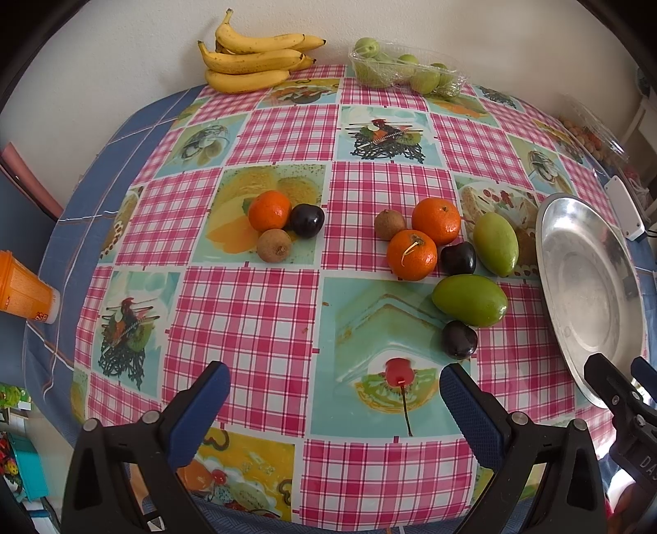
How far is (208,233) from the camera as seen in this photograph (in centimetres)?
21.2

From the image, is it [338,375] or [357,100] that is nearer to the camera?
[338,375]

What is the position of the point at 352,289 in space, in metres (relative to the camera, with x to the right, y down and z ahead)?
(0.014, 0.000, 0.185)

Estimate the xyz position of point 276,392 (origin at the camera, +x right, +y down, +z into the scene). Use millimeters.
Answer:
(-39, 71, 160)

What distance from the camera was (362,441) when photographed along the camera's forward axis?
145 millimetres

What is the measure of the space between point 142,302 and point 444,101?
471 millimetres

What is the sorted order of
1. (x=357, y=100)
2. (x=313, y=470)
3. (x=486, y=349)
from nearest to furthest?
(x=313, y=470) → (x=486, y=349) → (x=357, y=100)

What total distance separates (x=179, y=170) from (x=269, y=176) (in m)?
0.137

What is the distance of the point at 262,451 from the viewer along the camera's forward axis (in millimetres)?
144

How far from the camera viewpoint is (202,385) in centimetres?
8.1

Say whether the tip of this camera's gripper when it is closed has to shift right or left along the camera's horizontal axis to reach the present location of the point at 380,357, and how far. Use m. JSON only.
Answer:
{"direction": "right", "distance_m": 0.033}

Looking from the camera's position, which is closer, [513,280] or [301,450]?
[301,450]

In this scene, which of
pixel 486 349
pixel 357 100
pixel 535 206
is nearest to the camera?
pixel 486 349

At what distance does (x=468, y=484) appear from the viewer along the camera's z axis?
0.404 feet

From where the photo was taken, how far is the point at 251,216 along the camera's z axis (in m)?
0.186

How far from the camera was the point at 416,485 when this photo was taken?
12.8 centimetres

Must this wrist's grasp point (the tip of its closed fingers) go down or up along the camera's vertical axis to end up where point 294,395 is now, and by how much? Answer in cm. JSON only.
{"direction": "down", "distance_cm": 3.7}

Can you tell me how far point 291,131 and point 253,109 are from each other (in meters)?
0.098

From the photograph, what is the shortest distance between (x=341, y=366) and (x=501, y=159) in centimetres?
30.9

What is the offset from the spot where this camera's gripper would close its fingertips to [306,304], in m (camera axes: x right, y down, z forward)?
(-0.019, -0.024, 0.052)

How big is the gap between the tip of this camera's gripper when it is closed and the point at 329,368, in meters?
0.040

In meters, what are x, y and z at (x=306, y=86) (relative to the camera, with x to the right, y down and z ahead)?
(-0.042, -0.325, 0.308)

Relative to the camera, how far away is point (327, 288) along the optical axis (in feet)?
0.613

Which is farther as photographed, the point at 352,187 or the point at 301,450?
the point at 352,187

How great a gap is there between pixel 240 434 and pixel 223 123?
374 mm

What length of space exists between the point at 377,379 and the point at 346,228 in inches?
4.80

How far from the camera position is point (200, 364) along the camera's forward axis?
6.62 inches
